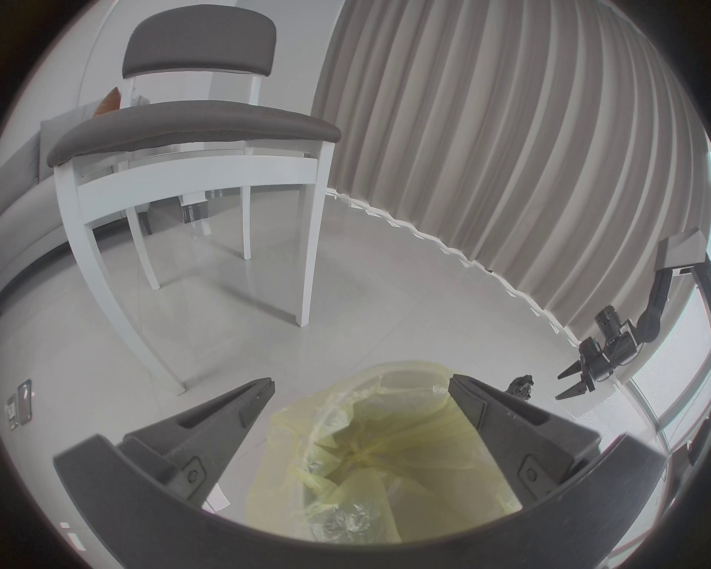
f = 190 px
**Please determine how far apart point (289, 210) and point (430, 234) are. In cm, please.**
My estimate is 97.6 centimetres.

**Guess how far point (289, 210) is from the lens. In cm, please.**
I'd say 112.4 centimetres.

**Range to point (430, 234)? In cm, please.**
I'd estimate 130.9 centimetres.

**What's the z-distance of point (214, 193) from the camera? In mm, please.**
Looks like 1142 millimetres.

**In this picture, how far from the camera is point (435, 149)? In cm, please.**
107.2 centimetres.

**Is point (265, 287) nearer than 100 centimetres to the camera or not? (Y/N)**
Y.

